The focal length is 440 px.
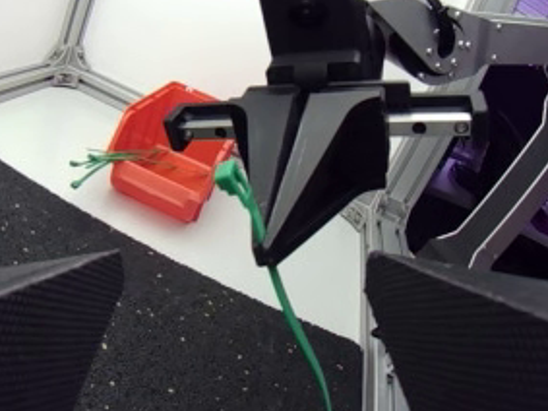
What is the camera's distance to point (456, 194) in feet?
4.330

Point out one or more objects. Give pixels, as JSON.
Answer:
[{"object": "tie", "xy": [303, 342]}, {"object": "red box", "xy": [159, 163]}]

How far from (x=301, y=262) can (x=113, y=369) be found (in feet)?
1.153

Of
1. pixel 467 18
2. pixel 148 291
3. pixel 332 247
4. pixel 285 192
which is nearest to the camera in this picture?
pixel 285 192

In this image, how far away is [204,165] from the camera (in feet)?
2.490

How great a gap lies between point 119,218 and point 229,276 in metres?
0.163

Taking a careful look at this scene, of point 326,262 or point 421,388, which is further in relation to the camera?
point 326,262

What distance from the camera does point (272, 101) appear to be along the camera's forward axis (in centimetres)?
19.3

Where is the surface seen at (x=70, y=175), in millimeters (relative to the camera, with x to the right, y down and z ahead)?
(-289, -37, 578)

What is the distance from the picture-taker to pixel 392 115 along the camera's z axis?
0.642 feet

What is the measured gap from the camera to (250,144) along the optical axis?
0.175m

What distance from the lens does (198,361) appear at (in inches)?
15.91

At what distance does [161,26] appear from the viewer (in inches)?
30.79

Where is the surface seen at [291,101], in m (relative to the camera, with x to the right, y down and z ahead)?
(0.008, -0.045, 0.189)

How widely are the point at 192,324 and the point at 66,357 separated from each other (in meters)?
0.370

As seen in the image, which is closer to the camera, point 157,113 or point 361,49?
point 361,49

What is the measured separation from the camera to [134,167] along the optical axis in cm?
54.1
